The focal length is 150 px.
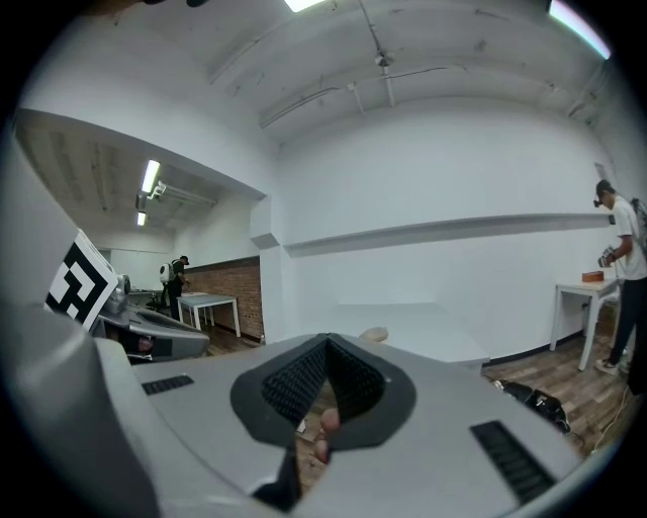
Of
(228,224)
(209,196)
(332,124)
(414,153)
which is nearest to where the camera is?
(414,153)

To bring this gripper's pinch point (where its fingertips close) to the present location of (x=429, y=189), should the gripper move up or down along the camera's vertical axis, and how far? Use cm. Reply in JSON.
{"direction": "up", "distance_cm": 71.6}

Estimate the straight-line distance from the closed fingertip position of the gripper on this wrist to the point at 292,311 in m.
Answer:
2.015

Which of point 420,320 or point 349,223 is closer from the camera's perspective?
point 420,320

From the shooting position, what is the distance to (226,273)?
2848mm

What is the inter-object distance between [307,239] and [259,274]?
1.185m

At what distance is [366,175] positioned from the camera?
1503mm

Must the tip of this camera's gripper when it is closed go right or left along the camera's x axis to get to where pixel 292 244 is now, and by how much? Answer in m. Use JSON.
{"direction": "left", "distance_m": 0.404}

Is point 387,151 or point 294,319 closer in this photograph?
point 387,151

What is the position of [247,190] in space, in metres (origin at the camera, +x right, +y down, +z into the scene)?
(-0.990, -0.866, 1.715)

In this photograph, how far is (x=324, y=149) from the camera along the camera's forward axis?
69.01 inches

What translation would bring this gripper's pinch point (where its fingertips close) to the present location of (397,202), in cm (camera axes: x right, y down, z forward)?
(70.5, -60.0, 124.8)

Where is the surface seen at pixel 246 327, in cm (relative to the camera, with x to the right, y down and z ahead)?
(-148.3, 126.9, 253.6)

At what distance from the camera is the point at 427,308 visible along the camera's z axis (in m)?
1.132

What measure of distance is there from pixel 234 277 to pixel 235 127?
8.167ft

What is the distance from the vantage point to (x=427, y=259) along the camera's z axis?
1347 millimetres

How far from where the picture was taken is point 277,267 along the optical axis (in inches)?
75.82

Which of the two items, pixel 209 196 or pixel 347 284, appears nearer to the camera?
pixel 347 284

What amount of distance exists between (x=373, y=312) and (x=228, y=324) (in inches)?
119.40

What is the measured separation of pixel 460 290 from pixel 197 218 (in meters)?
5.705

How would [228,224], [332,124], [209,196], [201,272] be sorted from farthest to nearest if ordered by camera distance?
[201,272] > [209,196] > [228,224] > [332,124]

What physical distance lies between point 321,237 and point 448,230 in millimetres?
1322

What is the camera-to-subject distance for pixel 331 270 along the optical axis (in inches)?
70.67

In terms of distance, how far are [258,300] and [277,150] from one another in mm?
2475

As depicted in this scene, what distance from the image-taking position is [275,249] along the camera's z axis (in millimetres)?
1959

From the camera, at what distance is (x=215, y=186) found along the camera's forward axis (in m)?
2.905

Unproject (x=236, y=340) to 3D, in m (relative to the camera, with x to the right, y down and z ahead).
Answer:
(-1.660, 1.504, 2.408)
